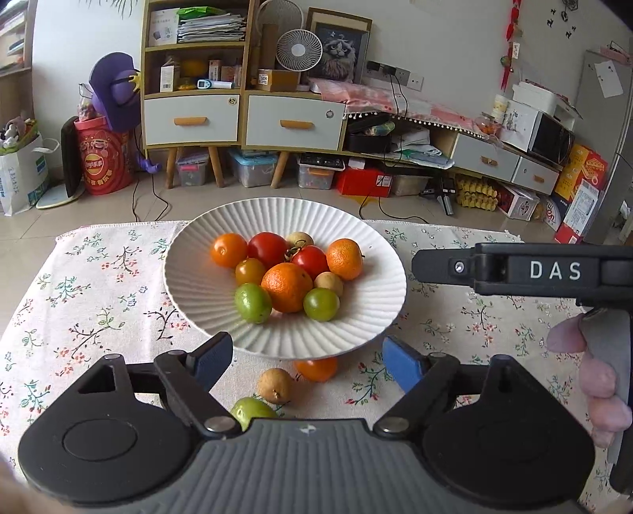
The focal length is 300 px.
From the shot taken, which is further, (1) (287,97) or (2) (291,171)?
(2) (291,171)

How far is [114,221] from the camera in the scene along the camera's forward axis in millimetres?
843

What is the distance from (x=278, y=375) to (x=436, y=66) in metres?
1.491

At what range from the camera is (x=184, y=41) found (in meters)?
0.674

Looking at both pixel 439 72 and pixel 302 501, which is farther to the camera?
pixel 439 72

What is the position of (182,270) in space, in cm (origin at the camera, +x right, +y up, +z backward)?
(-9.8, 0.0, -21.8)

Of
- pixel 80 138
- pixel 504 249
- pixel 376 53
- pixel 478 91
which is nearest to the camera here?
pixel 504 249

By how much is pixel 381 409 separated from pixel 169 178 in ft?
3.629

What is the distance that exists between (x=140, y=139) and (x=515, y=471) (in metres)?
1.268

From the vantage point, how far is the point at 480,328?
25.5 cm

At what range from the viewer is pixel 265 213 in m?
0.302

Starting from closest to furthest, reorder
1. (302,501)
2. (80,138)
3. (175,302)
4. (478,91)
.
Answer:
(302,501) < (175,302) < (80,138) < (478,91)

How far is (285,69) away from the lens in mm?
906

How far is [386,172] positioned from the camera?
44.18 inches

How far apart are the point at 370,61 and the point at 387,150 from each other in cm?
43.8

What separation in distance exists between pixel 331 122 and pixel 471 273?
1.001 m

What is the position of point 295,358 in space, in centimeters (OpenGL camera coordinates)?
(-0.7, -5.1, -16.6)

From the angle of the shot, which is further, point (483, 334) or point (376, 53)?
point (376, 53)

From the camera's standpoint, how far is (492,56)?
99.6 centimetres

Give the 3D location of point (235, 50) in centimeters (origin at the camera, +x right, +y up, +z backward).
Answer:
(-26.9, 82.3, -85.1)

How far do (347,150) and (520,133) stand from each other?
3.208 ft

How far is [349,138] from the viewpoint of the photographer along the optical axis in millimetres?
1017

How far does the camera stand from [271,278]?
0.217 meters
